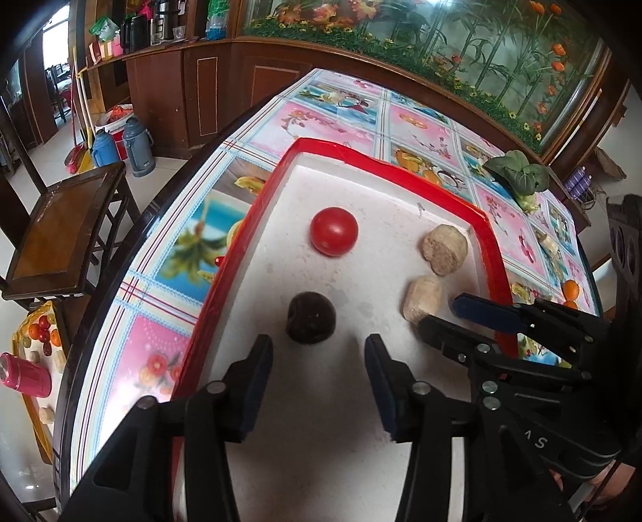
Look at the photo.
Prompt: Is the width of the dark round fruit @ (311, 318) smaller than 0.041 m?
Response: yes

Prompt: The leafy green vegetable stays put; if you carried the red tomato @ (334, 231) there, would you move it right or left across the image?
Response: right

Prompt: Which way, left or right, should the leafy green vegetable be dragged across the image to reach the dark round fruit @ (311, 318)?
Response: left

Prompt: Is the red tomato @ (334, 231) too wide for the robot's fingers, which open to 0.07 m?
Response: no

Prompt: Tell me if the leafy green vegetable is up or down from the dark round fruit @ (311, 318) in this photo.
Response: up

Prompt: The red tomato @ (334, 231) won't move. To reach it, does the dark round fruit @ (311, 318) go up or down in the image?
Response: up

Prompt: i need to know: does the dark round fruit @ (311, 318) go farther from the camera or closer to the camera when it's moved to the leafy green vegetable?
Response: farther

